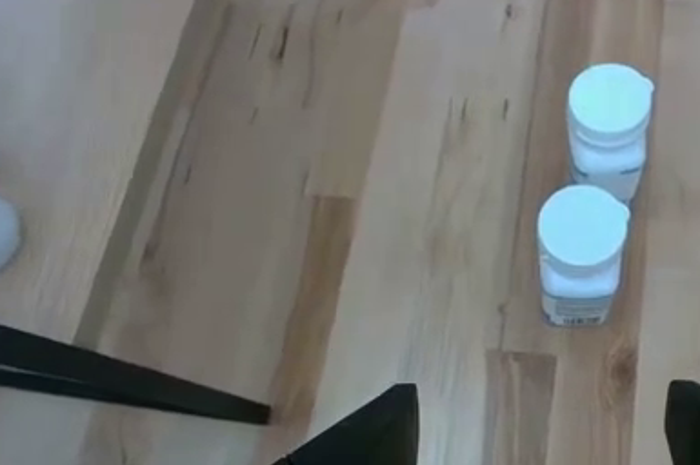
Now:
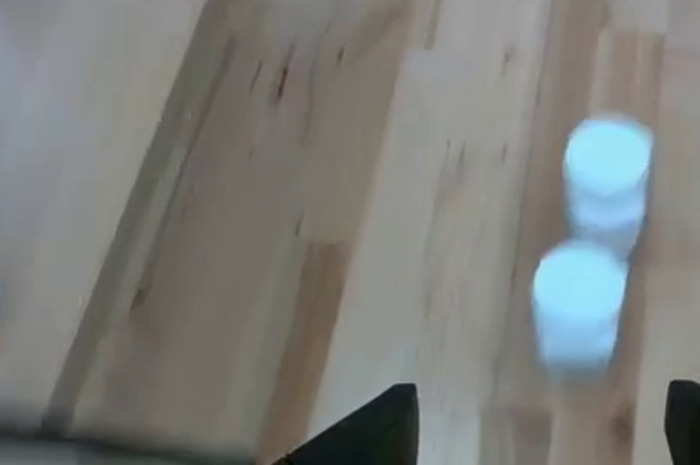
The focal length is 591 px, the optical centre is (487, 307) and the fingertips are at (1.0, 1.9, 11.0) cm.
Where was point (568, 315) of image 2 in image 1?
[571, 261]
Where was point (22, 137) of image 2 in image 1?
[36, 78]
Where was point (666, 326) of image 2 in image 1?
[666, 274]
